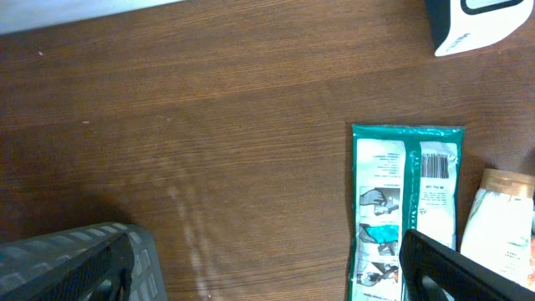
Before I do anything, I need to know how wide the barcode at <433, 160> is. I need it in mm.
33mm
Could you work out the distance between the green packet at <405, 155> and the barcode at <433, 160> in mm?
35mm
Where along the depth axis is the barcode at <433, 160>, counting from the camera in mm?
344mm
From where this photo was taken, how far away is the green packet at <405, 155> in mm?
346mm
